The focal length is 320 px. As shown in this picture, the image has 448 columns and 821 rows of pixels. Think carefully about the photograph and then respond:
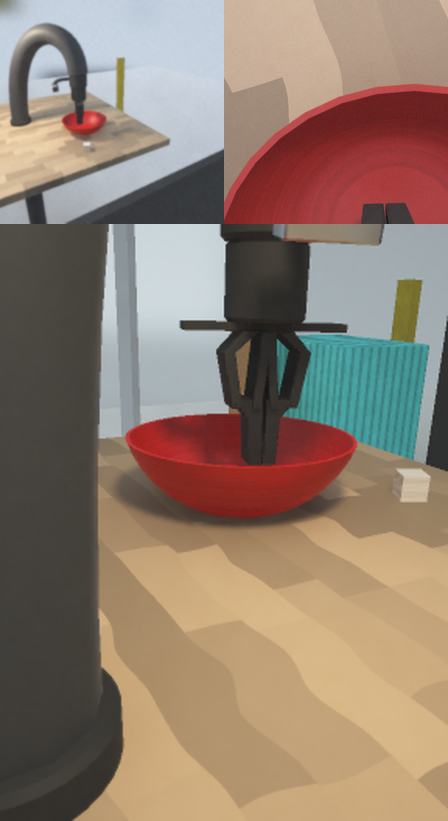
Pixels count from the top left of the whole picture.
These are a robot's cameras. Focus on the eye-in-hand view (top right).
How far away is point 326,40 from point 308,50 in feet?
0.040

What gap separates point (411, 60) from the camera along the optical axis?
0.602 ft

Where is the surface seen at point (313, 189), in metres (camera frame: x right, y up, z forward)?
(-0.013, -0.046, 0.188)

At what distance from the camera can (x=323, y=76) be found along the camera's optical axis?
7.42 inches

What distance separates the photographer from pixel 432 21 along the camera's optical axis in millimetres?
180

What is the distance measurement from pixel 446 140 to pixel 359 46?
0.073 m

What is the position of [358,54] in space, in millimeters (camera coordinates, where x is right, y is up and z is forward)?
(13, 34, 185)

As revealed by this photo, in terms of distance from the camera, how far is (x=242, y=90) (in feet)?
0.634

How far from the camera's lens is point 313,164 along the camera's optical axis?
0.177 m

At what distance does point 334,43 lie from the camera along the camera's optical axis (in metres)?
0.185

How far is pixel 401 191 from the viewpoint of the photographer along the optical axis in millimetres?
191

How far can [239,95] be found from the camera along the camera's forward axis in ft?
0.635
